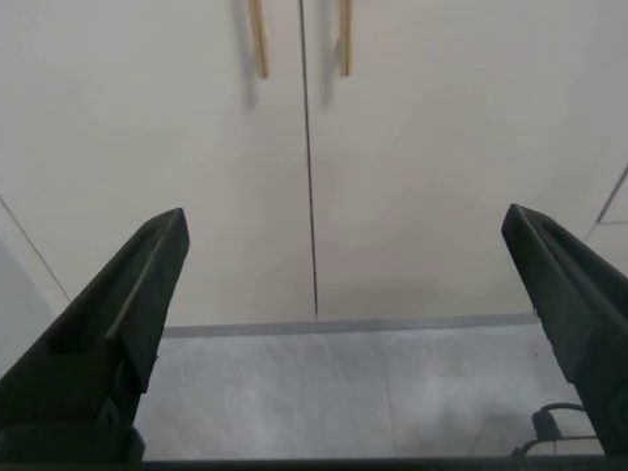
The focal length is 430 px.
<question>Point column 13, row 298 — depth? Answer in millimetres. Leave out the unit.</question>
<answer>631</answer>
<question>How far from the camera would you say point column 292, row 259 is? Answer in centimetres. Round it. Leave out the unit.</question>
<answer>64</answer>
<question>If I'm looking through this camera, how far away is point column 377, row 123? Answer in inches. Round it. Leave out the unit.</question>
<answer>19</answer>
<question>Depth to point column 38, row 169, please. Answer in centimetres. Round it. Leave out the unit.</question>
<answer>53</answer>
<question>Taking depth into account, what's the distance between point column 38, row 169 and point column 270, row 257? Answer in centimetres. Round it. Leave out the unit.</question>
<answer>31</answer>
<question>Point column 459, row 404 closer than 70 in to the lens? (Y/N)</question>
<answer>Y.</answer>
